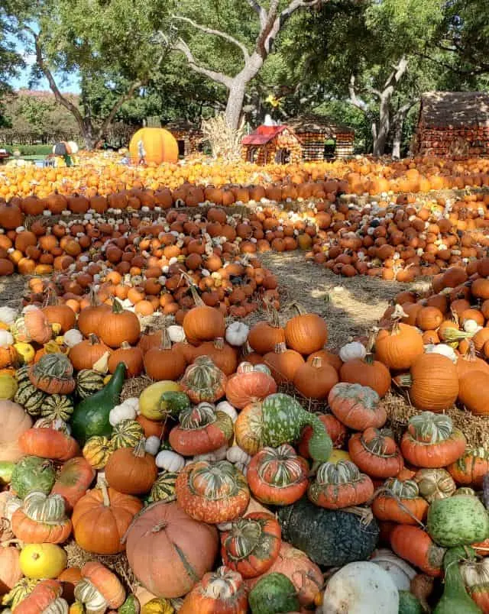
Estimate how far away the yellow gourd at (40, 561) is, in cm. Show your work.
Edge pixels: (19, 561), (67, 561)
Actual size: about 21.6 cm
Size in the image = 67 - 19 = 48 px
Focal length: about 480 px
Distance from the camera = focal length * actual size / size in the image = 480 * 21.6 / 48 = 216.0 cm
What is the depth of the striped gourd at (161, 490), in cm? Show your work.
Edge pixels: (164, 470), (164, 502)
Actual size: about 14.9 cm
Size in the image = 502 - 470 = 32 px
Distance from the camera = focal length * actual size / size in the image = 480 * 14.9 / 32 = 223.5 cm
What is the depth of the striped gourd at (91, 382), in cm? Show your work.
Edge pixels: (85, 369), (85, 398)
Actual size: about 17.3 cm
Size in the image = 398 - 369 = 29 px
Distance from the camera = focal length * actual size / size in the image = 480 * 17.3 / 29 = 286.3 cm
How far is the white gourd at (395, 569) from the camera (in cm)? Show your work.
Edge pixels: (374, 552), (410, 590)
Actual size: about 21.2 cm
Size in the image = sqrt((410 - 374)^2 + (590 - 552)^2) = 52 px
Distance from the camera = focal length * actual size / size in the image = 480 * 21.2 / 52 = 195.7 cm
